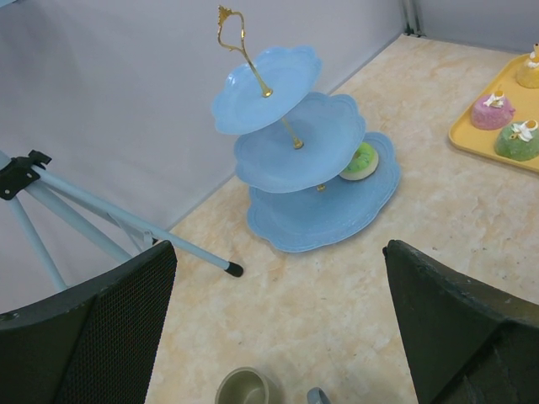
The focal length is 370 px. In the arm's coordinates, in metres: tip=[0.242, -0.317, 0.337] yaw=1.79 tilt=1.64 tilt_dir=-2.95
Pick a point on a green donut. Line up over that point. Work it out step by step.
Green donut: at (360, 168)
Where the gripper would land: below the image
Error right in the image: about 0.012 m
Error up in the image: about 0.342 m
Image right, in the arm's axes = (cos(yaw), sin(yaw)) = (cos(1.79), sin(1.79)) = (-0.217, 0.976)
Image up, in the arm's axes = (-sin(yaw), cos(yaw)) = (-0.976, -0.217)
Move = error right * image right + error up * image up = 0.012 * (-0.217, 0.976) + 0.342 * (-0.976, -0.217) = (-0.336, -0.063) m
Goal = tip + move = (0.242, -0.317) + (-0.336, -0.063) = (-0.094, -0.380) m
Length of the move = sqrt((-0.336)^2 + (-0.063)^2) = 0.342 m
Lined up to begin with (within 0.02 m)? 0.342 >= 0.02, so no
